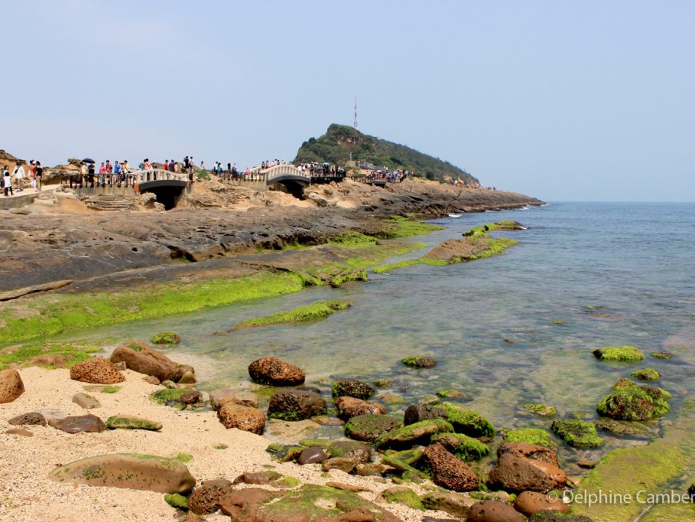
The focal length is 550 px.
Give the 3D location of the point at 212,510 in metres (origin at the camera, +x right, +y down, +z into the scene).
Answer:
(-1.62, 3.00, 6.65)

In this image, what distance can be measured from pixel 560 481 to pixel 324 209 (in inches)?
1742

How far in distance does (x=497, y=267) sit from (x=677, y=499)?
24465 millimetres

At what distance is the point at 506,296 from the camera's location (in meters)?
22.9

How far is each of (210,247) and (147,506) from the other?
22586 millimetres

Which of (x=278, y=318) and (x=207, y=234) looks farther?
(x=207, y=234)

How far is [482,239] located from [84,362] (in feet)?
114

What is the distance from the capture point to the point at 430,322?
60.1ft

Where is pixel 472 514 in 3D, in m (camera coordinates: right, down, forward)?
(1.57, 3.20, 6.95)

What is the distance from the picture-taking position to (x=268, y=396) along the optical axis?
11.4 m

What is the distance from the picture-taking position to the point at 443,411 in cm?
1002

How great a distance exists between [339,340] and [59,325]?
8673 mm

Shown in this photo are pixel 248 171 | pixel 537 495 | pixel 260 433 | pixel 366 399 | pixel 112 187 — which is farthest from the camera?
pixel 248 171

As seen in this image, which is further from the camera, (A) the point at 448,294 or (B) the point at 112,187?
(B) the point at 112,187

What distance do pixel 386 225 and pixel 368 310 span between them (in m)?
31.7

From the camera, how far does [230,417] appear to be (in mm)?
9599

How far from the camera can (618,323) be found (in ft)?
60.4

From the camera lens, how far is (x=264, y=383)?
1219 centimetres

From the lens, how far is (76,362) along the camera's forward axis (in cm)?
1240

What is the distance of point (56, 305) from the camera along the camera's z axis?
17686 mm

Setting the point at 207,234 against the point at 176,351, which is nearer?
the point at 176,351

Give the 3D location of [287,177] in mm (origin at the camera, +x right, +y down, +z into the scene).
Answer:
(-6440, -8947, 59012)

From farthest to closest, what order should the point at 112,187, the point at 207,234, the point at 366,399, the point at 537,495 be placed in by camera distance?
the point at 112,187 > the point at 207,234 > the point at 366,399 > the point at 537,495
